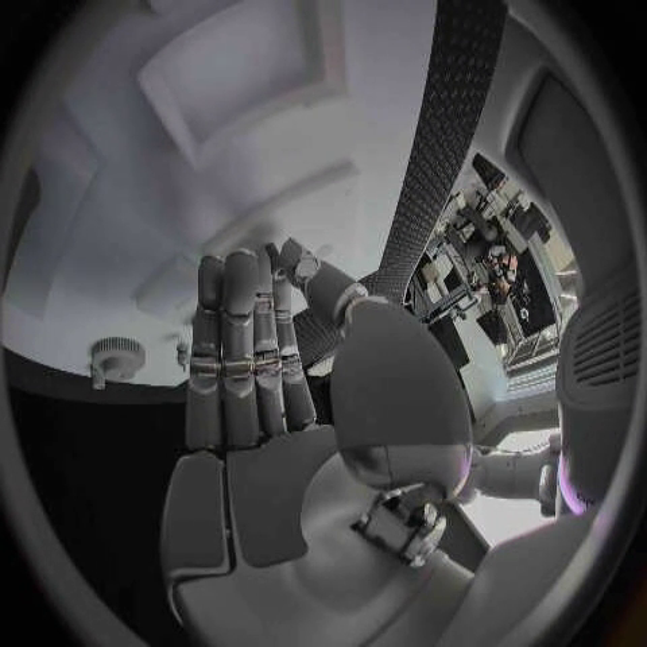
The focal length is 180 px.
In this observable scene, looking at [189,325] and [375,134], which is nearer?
[375,134]

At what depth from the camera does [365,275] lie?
25.5cm

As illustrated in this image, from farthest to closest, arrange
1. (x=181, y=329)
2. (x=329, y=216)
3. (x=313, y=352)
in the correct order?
(x=313, y=352) > (x=181, y=329) > (x=329, y=216)

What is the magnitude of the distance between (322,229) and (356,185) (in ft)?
0.124

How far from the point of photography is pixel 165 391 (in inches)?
10.44

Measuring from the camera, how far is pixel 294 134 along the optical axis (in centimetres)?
7.2

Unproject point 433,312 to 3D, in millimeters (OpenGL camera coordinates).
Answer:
(772, 57, -1075)

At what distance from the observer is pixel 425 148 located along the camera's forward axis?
0.365 feet

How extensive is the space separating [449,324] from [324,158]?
1.308 m

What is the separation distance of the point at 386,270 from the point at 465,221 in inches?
96.17

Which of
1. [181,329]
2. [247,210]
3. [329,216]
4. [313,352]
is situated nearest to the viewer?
[247,210]

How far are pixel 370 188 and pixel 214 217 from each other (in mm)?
112

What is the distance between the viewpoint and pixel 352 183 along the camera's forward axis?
0.350 feet

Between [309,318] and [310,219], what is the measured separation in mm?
189

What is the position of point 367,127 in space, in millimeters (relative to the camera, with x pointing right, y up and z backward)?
(29, 93, -81)

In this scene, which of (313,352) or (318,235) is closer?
(318,235)

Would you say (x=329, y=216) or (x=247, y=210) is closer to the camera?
(x=247, y=210)

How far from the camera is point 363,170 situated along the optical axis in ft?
0.351

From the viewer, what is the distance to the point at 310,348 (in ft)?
1.551

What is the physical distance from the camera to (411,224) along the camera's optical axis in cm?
19.9

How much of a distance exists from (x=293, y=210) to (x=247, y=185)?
1.25 inches

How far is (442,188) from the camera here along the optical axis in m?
0.159

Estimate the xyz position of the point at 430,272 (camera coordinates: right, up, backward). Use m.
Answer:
(0.805, 0.287, -1.137)
